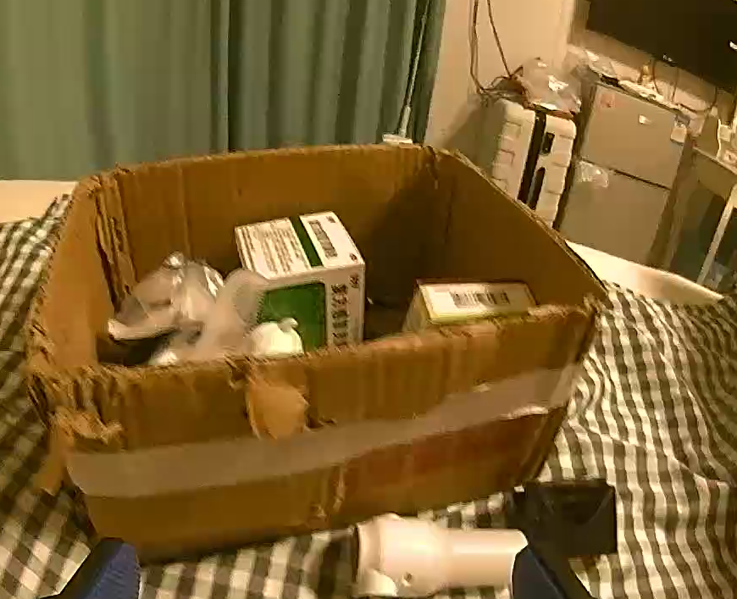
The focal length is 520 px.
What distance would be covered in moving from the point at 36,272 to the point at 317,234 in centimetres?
24.0

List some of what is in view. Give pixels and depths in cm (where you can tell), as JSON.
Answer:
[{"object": "small black case", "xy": [564, 514], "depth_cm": 27.1}, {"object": "white bottle", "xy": [278, 335]}, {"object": "white tube", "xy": [429, 565], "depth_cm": 24.0}, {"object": "torn cardboard box", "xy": [310, 416], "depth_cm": 19.3}, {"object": "smaller carton", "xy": [473, 301], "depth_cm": 29.9}]

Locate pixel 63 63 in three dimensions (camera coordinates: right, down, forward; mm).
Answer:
(-728, -637, 1058)

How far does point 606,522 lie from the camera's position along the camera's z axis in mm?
273

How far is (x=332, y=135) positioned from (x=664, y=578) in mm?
2162

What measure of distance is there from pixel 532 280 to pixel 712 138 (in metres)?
2.08

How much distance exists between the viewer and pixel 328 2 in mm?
1906

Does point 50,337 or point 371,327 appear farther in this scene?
point 371,327

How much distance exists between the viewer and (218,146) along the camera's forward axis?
2.19 m

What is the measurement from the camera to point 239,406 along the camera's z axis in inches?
7.14

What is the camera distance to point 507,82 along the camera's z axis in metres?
1.86

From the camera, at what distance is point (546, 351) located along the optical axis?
0.23 meters

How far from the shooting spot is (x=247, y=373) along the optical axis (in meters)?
0.17

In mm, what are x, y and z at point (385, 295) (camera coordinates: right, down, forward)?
(14, -4, 455)

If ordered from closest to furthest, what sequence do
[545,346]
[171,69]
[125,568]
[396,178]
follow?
[125,568] → [545,346] → [396,178] → [171,69]

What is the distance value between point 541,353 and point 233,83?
2.18 metres

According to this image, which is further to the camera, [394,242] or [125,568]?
[394,242]

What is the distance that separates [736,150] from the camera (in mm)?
1691
